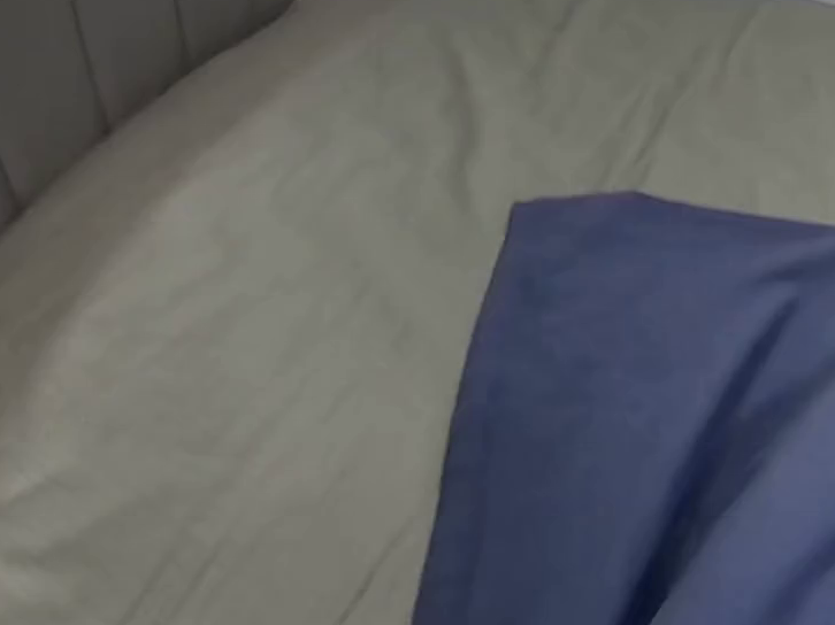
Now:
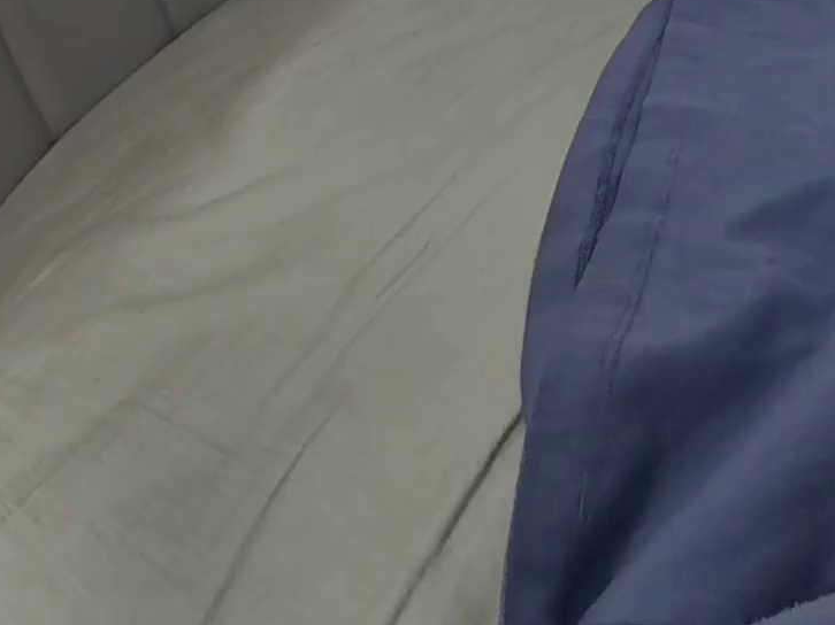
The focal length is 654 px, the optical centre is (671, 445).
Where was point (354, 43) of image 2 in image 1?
[145, 286]
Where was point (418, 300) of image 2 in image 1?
out of view
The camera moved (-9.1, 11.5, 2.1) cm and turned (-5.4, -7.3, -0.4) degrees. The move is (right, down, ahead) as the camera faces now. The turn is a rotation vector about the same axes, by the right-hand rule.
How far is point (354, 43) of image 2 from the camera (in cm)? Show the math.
Match in image 1: (145, 286)
Lens distortion: too large to triangulate
Depth ≈ 32.4 cm
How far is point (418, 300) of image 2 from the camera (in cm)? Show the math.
Match in image 1: out of view, so can't triangulate
Depth ≈ 19.9 cm
